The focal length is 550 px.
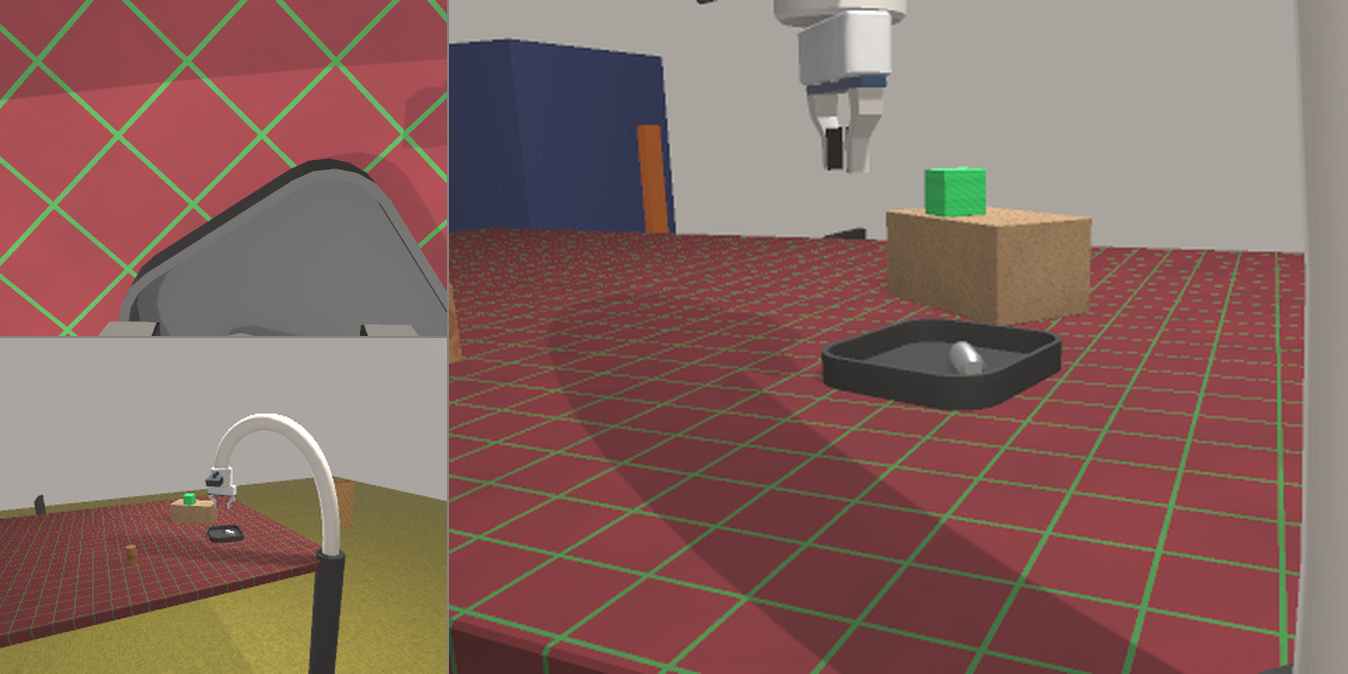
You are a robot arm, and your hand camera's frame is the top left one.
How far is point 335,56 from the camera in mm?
223

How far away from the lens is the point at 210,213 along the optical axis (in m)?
0.240

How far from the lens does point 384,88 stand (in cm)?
22.4

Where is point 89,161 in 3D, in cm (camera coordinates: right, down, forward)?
(-5.7, -0.2, 23.9)

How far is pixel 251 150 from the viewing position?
9.18 inches

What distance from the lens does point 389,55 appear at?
22.1cm

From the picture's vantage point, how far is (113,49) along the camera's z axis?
22.8 centimetres

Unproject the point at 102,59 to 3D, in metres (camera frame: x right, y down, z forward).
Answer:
(-0.049, -0.044, 0.229)

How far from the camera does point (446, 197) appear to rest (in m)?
0.232

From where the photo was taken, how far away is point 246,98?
0.229 metres

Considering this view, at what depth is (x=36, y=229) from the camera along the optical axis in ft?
0.809

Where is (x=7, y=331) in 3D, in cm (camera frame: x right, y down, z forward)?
(-10.0, 7.6, 25.8)
